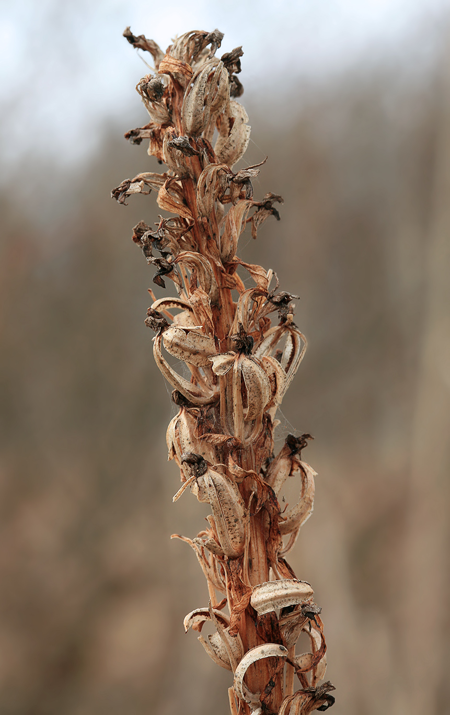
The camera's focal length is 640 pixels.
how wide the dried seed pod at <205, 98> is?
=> About 0.7 cm
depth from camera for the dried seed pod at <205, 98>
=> About 11.1 cm
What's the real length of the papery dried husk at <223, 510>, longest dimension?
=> About 1.4 cm
